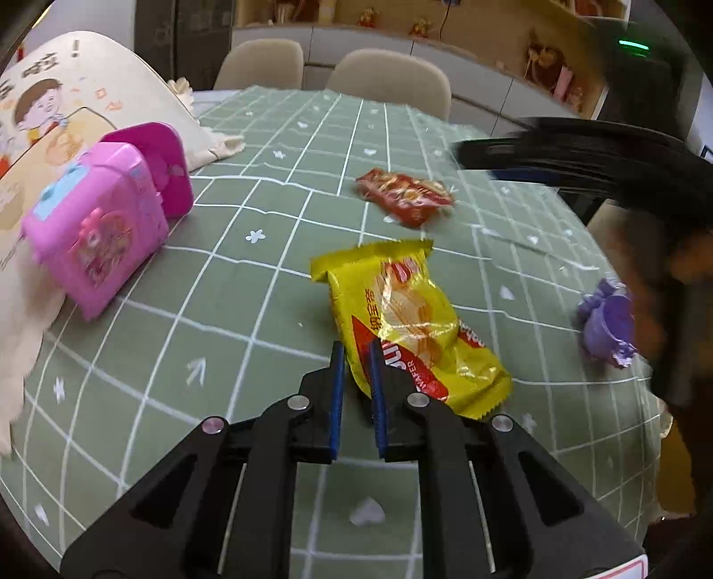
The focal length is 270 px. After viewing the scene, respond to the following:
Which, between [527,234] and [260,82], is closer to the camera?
[527,234]

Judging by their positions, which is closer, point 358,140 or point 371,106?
point 358,140

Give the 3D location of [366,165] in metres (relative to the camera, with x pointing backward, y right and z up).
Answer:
(-0.270, 0.013, 0.126)

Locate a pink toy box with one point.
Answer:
[96,245]

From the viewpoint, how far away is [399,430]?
66 mm

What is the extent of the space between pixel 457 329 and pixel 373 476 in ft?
0.27

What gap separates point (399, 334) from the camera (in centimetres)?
11.6

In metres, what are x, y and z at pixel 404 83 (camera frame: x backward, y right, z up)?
(-0.663, 0.156, 0.616)

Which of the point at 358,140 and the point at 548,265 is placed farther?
the point at 358,140

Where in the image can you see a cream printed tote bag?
(67, 112)

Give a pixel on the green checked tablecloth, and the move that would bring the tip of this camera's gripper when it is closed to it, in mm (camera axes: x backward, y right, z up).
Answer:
(223, 276), offset (-23, -79, 39)

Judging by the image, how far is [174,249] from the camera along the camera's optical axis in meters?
0.16

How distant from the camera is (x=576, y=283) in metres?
0.22

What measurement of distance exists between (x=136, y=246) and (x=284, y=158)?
6.94 inches

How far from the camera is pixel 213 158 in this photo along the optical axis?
0.23 meters

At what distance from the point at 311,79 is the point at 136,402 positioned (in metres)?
1.24

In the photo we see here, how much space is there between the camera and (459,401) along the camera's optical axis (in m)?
0.11

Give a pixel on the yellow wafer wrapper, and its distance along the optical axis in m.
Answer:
(409, 321), 0.120 m

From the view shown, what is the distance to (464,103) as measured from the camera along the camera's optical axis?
0.86m

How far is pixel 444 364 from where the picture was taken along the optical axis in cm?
11.6

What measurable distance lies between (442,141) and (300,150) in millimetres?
236
